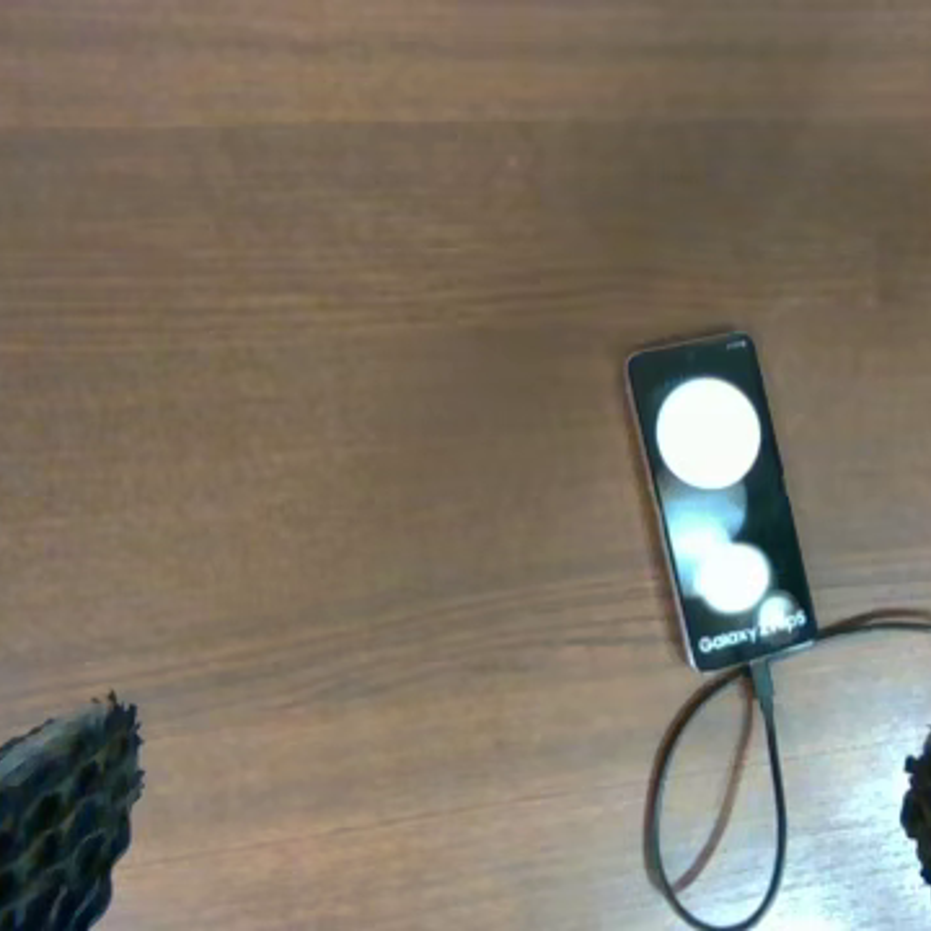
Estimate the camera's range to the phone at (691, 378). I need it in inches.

The camera is 16.8 inches from the phone at (691, 378).

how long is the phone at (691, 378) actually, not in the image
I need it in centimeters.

16.5 centimeters, roughly.

